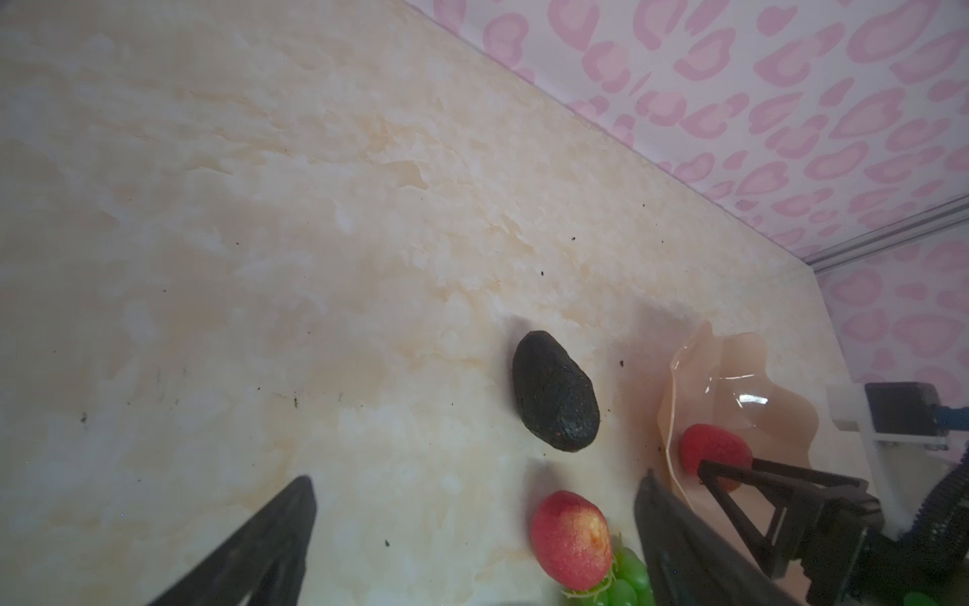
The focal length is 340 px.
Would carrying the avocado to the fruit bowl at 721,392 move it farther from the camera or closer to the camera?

farther

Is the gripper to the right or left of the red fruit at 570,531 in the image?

left

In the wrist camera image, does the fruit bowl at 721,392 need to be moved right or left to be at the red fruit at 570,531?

left

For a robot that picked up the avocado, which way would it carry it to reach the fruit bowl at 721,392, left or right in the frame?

right

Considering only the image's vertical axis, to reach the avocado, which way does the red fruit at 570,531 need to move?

up

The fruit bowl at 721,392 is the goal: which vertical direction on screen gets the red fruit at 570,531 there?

up

